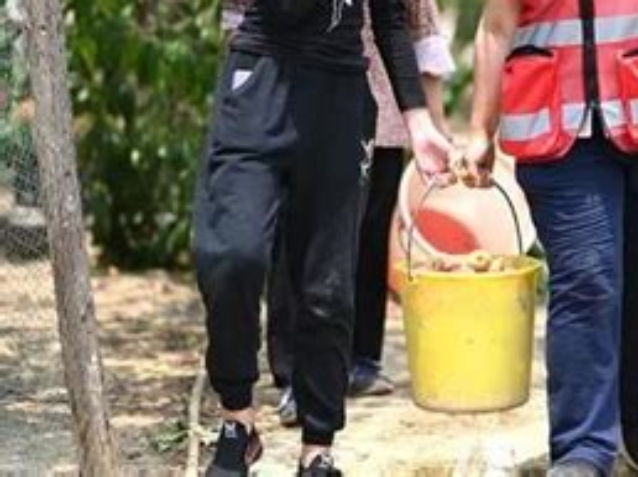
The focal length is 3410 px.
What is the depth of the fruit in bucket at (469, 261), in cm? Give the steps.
Edge pixels: (410, 261), (514, 261)
Real span ≈ 27.2 cm
Span in the image = 514 - 410 = 104 px
Distance = focal length * real span / span in the image = 3410 * 27.2 / 104 = 891.8 cm
